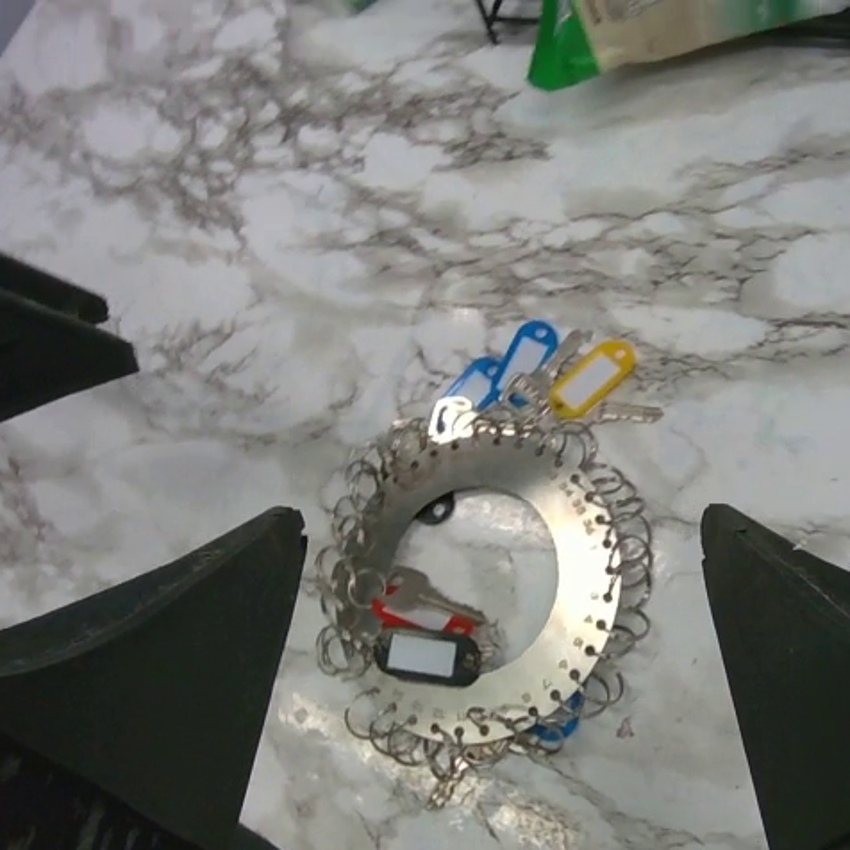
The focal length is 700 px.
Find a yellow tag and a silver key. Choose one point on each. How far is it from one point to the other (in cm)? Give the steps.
Yellow tag: pixel (611, 361), depth ≈ 34.3 cm
Silver key: pixel (416, 590), depth ≈ 32.9 cm
Offset in the image plane ≈ 14.3 cm
Depth offset = 34.3 - 32.9 = 1.4 cm
Distance = √(offset in the image plane² + depth offset²) = √(14.3² + 1.4²) = 14.4 cm
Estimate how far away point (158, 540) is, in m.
0.388
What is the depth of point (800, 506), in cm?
29.7
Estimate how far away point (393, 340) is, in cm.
38.7
